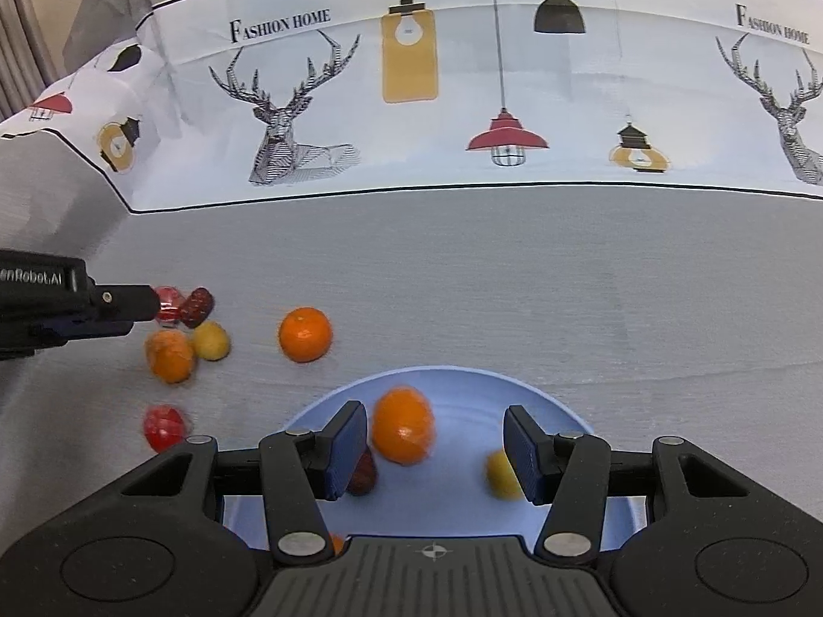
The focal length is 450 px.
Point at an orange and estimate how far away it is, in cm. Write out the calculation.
Location: (402, 427)
Opposite edges: (403, 386), (403, 465)
Size in the image = 465 - 386 = 79 px
Actual size ≈ 4.2 cm
Depth = focal length * actual size / size in the image = 450 * 4.2 / 79 = 23.9 cm
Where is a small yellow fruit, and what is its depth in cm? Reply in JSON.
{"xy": [212, 341], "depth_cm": 28.9}
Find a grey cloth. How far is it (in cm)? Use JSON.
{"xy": [561, 278], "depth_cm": 32.1}
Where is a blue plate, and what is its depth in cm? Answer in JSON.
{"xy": [470, 386], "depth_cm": 24.7}
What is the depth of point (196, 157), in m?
0.48
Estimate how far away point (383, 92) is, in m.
0.45
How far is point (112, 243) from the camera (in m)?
0.40
